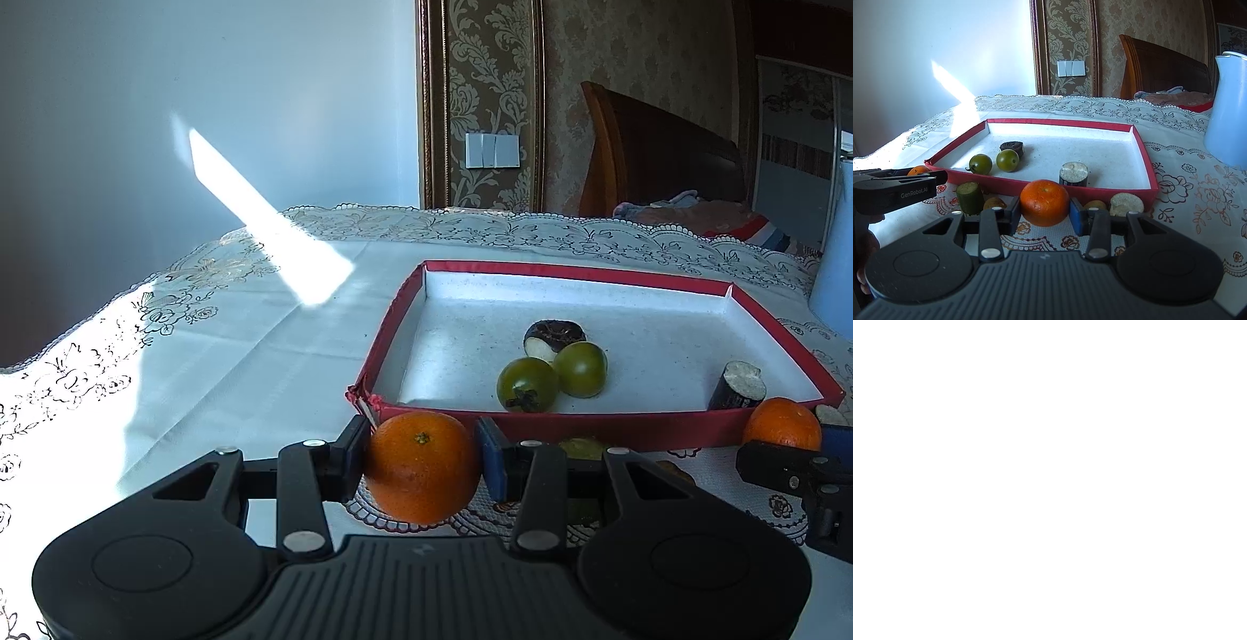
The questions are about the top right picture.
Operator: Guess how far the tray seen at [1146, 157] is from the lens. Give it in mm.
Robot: Close to 226 millimeters.
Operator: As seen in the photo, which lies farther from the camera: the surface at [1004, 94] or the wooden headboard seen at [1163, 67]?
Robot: The wooden headboard seen at [1163, 67] is deeper.
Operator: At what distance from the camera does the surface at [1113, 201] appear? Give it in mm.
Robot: The surface at [1113, 201] sits about 163 millimeters away.
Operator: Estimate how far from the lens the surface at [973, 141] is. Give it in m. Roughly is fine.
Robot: That's 0.36 meters.
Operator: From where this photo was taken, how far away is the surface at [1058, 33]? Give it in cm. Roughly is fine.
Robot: Roughly 82 centimeters from the viewpoint.
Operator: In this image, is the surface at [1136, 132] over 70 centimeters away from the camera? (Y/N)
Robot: N
